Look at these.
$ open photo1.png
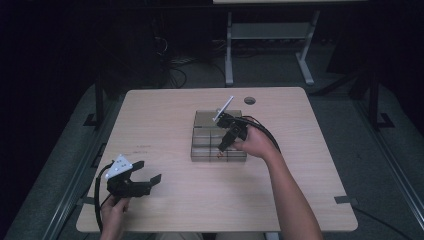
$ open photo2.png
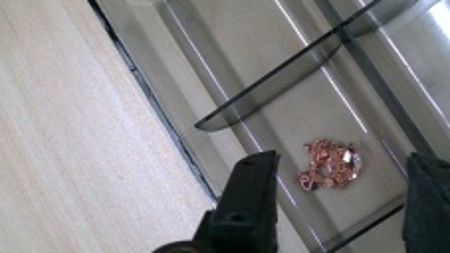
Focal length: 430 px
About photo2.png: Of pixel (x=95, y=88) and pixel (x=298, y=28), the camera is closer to pixel (x=298, y=28).
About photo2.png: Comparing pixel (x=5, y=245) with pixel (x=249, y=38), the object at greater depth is pixel (x=5, y=245).
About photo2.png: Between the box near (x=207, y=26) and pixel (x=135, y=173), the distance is 66 mm.
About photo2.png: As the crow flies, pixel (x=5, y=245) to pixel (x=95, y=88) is 79 mm.
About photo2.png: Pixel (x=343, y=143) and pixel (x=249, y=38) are 56 mm apart.
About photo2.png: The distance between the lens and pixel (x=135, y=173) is 184 mm.
